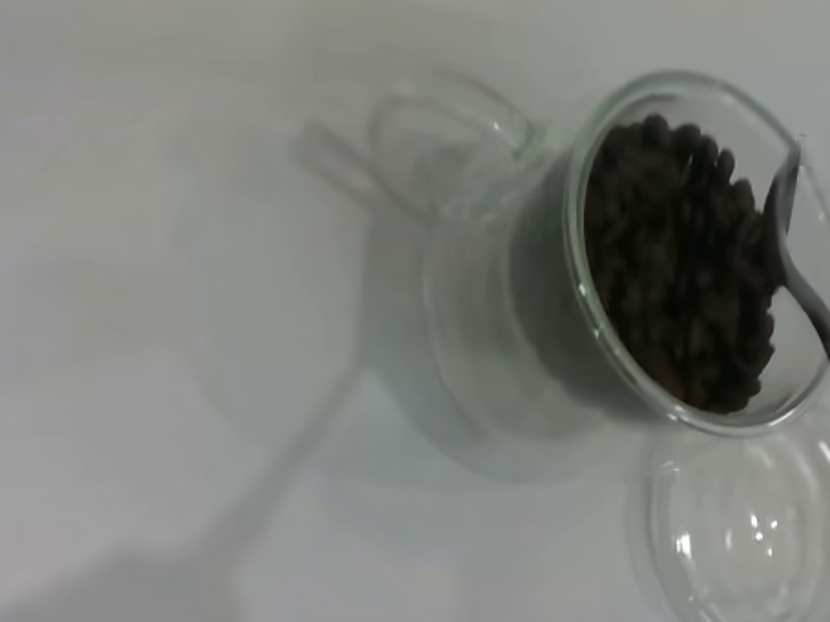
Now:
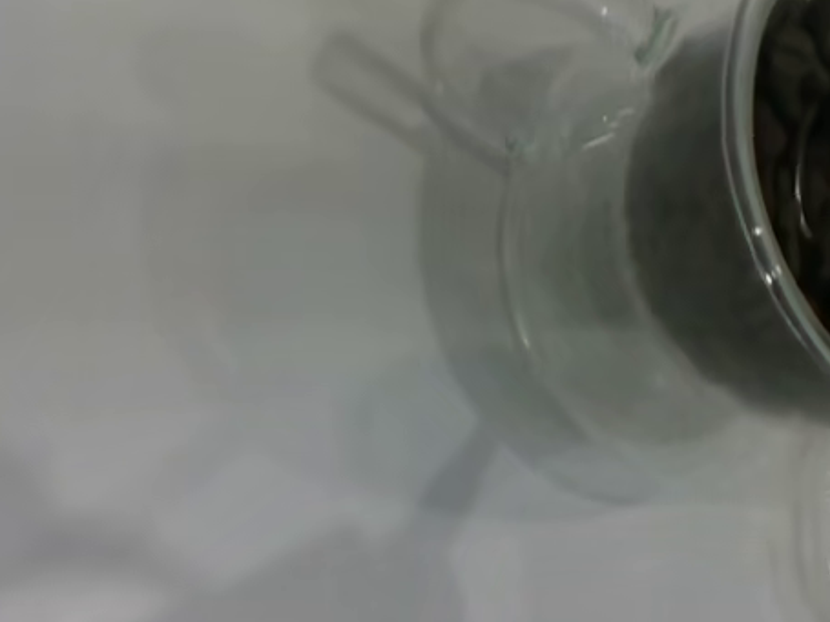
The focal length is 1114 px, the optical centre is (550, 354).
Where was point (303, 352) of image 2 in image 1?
[274, 360]
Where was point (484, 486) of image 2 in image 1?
[406, 465]
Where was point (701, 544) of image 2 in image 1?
[573, 518]
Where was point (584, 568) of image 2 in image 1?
[481, 531]
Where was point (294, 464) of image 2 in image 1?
[265, 442]
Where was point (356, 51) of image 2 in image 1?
[321, 138]
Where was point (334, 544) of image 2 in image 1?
[292, 502]
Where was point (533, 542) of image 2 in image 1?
[442, 509]
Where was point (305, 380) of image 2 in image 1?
[275, 381]
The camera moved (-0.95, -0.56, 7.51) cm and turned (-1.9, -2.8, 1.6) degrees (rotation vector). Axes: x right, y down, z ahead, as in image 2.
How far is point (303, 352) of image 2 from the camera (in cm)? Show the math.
Same point in image 1: (274, 360)
Lens distortion: small
Corrected for the turn = (274, 360) rotated by (1.9, 2.8, -1.6) degrees = (331, 330)
Shift in x = 331 − 303 = 28 px
Pixels from centre = 331 − 550 = -219 px
Depth = (focal length × move right − pixels from centre × move ahead) / shift = (1114 × (-0.95) − (-219) × 7.51) / 28 = (-1058.3 − (-1644.69)) / 28 = 586.39 / 28 = 20.9 cm
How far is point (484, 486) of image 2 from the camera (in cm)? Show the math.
Same point in image 1: (406, 465)
Lens distortion: small
Corrected for the turn = (406, 465) rotated by (1.9, 2.8, -1.6) degrees = (464, 431)
Shift in y = 431 − 486 = -55 px
Pixels from centre = 431 − 354 = 77 px
Depth = (focal length × move down − pixels from centre × move ahead) / shift = (1114 × (-0.56) − 77 × 7.51) / (-55) = (-623.84 − 578.27) / (-55) = -1202.11 / (-55) = 21.9 cm
